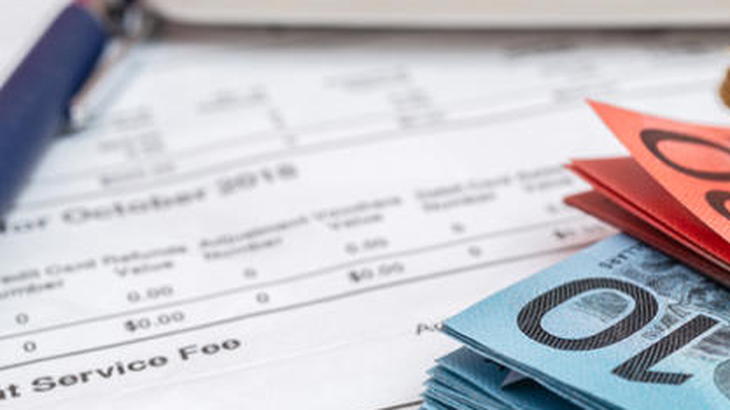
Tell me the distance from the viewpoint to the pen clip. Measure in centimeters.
Roughly 43.6 centimeters.
